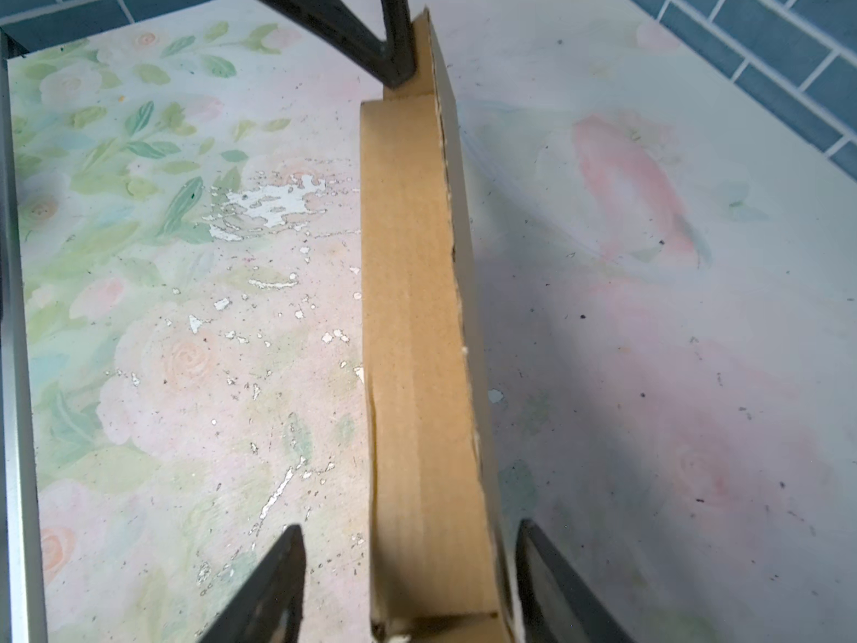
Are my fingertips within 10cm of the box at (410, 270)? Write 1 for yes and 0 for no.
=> 1
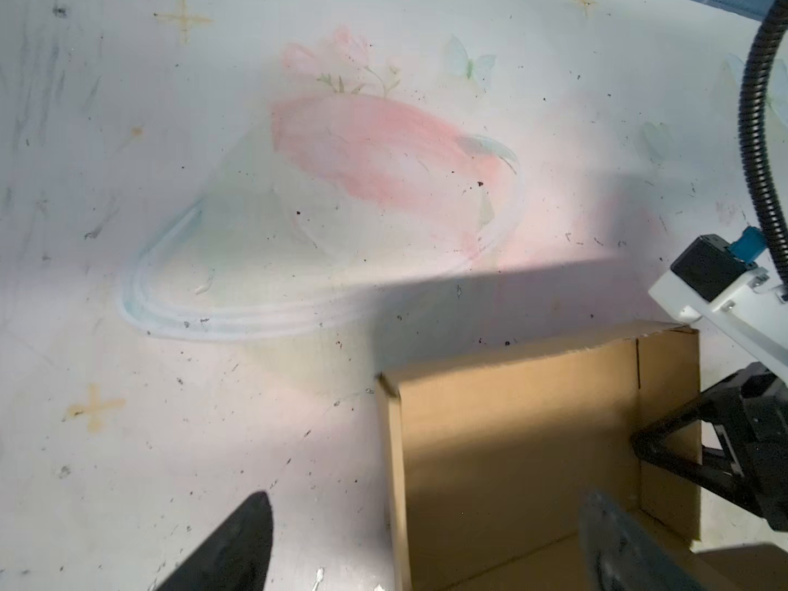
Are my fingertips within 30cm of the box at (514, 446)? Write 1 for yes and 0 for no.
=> 1
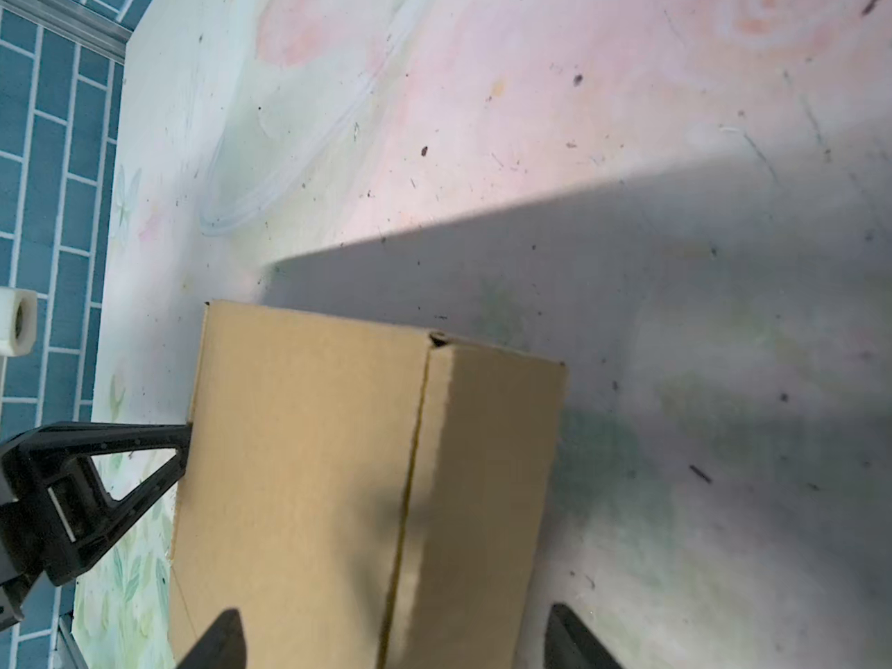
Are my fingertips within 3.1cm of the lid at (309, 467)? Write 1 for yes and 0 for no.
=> 0
